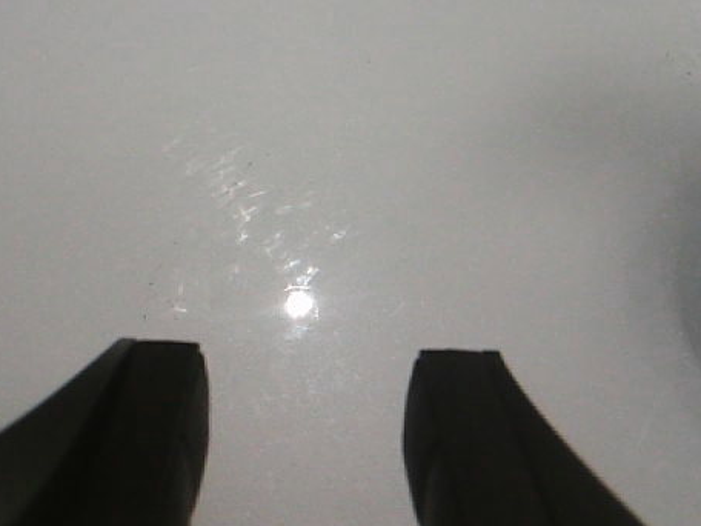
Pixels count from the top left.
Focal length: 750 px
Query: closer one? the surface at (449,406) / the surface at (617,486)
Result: The surface at (449,406).
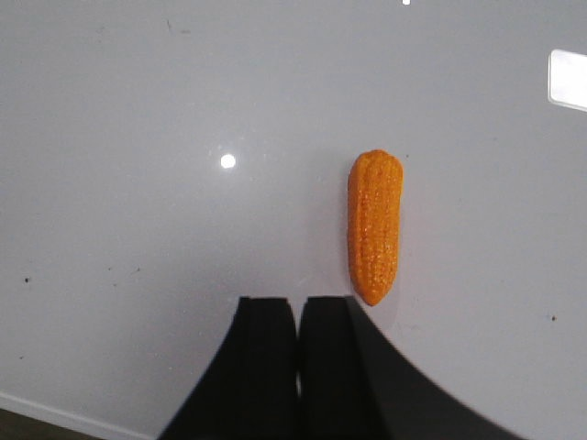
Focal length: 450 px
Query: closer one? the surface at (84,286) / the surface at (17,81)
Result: The surface at (84,286).
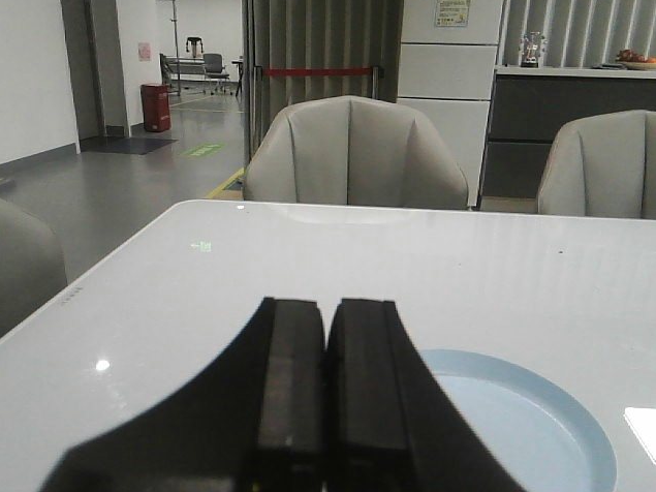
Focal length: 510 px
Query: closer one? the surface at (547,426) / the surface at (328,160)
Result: The surface at (547,426).
